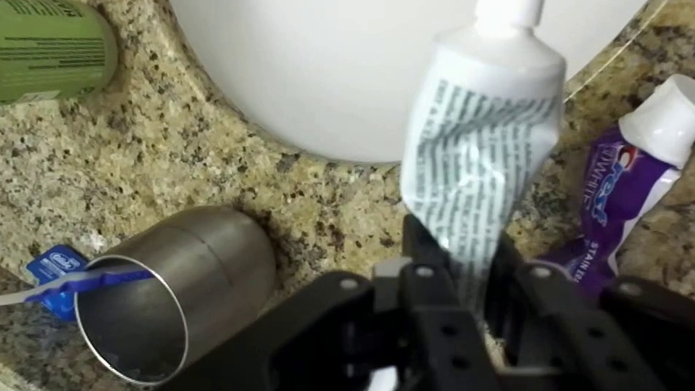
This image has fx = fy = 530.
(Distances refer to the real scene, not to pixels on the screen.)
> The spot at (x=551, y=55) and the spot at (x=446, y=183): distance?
4.0 cm
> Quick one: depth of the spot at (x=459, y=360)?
9.0 cm
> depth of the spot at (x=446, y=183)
14.0 cm
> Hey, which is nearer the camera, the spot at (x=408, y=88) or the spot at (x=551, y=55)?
the spot at (x=551, y=55)
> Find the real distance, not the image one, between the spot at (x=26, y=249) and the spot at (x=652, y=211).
51.8 cm
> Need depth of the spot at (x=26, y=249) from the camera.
50.8 cm
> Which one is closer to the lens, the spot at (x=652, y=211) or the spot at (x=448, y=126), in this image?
the spot at (x=448, y=126)
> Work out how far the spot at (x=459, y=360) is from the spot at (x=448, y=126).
6.1 cm
